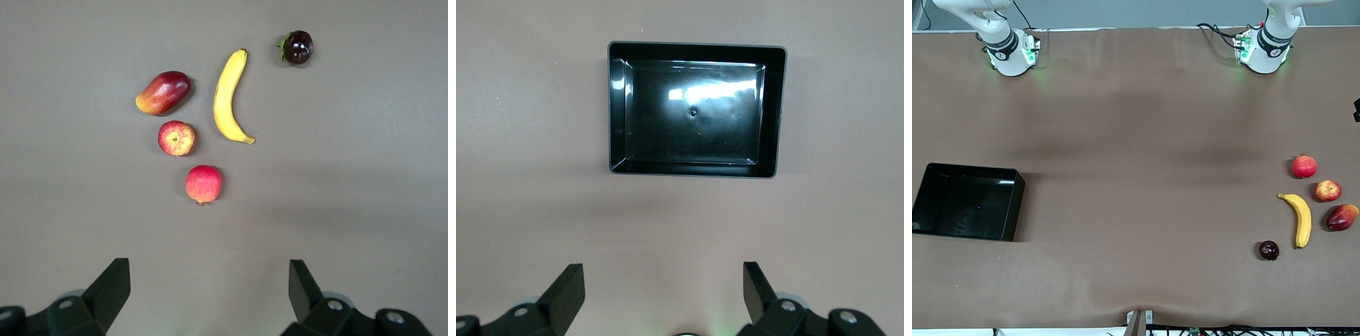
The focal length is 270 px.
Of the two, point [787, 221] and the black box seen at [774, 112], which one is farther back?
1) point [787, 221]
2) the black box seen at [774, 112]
1
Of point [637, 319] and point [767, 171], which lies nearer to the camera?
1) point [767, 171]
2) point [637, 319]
1
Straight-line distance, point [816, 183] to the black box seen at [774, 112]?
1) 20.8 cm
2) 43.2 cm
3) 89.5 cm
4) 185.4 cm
1
